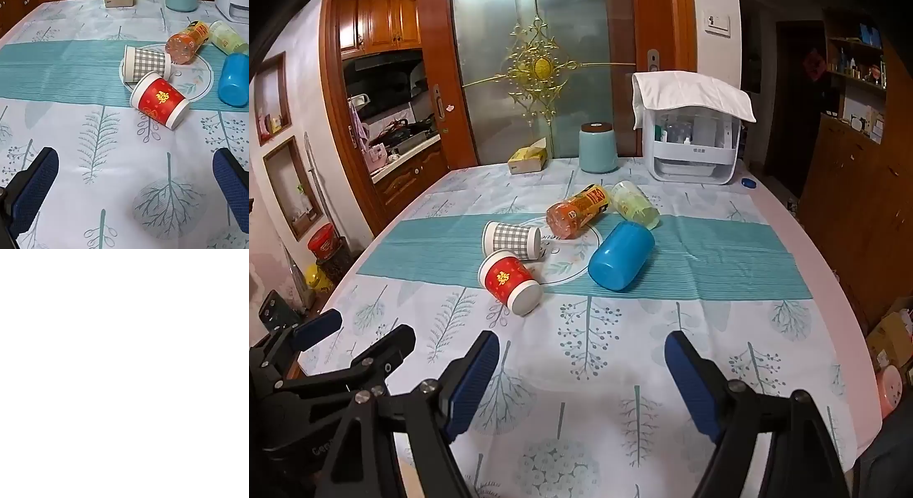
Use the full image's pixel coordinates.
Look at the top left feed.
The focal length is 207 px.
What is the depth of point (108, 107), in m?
0.364
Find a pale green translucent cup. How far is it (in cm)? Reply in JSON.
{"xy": [228, 38], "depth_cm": 44.0}
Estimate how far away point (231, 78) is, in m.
0.335
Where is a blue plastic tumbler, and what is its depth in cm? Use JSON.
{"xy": [237, 80], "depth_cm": 33.0}
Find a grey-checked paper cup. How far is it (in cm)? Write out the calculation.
Pixel: (147, 65)
Edge pixels: (123, 63), (170, 67)
Apparent span = sqrt((170 - 123)^2 + (67 - 63)^2) = 47 px
Physical span ≈ 8.6 cm
Distance from the camera = focal length * physical span / apparent span = 207 * 8.6 / 47 = 37.9 cm
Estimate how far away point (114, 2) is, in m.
0.684
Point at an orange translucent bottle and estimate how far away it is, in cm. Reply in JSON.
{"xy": [187, 42], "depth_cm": 41.1}
